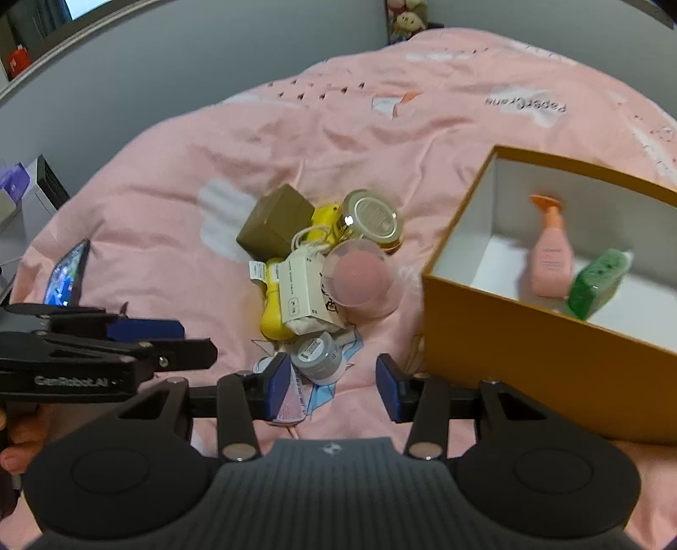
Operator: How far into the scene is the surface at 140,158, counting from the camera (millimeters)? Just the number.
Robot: 279
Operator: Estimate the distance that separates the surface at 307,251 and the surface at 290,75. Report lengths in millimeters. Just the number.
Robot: 1509
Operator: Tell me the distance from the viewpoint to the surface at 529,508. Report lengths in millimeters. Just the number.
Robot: 35
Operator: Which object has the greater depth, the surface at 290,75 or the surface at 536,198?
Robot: surface at 290,75
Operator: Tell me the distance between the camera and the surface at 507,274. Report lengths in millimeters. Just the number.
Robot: 295
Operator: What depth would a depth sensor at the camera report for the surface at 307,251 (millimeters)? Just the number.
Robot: 293
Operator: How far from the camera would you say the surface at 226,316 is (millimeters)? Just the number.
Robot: 260
